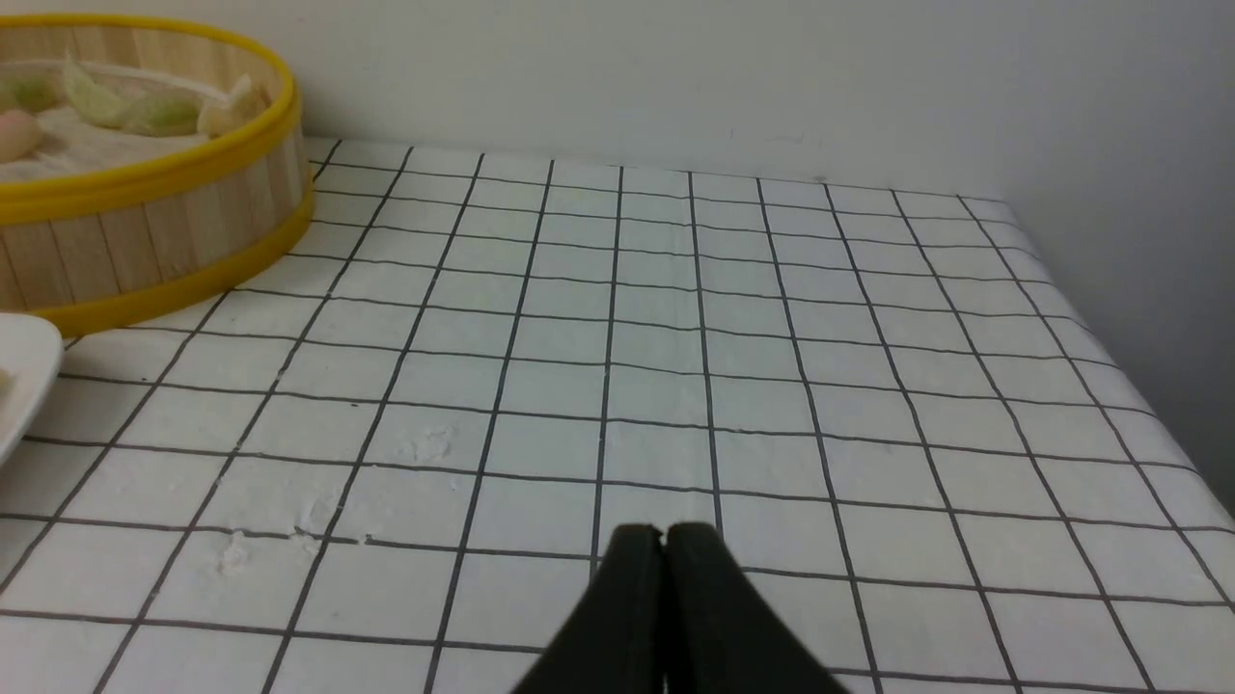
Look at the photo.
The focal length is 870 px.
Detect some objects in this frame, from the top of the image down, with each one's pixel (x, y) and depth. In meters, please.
1. green vegetable: [31, 93]; 0.521 m
2. beige food piece: [244, 103]; 0.496 m
3. beige food piece: [98, 105]; 0.512 m
4. green vegetable: [155, 114]; 0.509 m
5. pink round food: [20, 132]; 0.476 m
6. round wooden basket: [82, 253]; 0.376 m
7. white plate: [31, 348]; 0.352 m

